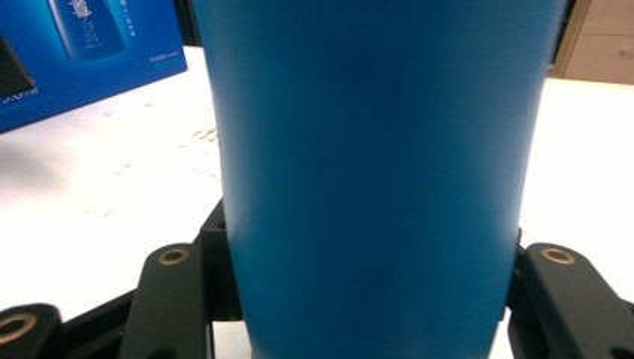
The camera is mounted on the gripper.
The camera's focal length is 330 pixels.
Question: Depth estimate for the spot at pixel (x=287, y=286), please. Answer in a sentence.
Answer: It's 0.061 m away.

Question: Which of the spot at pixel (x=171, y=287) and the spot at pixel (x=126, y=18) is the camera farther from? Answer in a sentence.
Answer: The farther one is the spot at pixel (x=126, y=18).

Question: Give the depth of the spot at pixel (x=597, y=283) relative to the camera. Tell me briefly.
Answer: About 0.063 m.

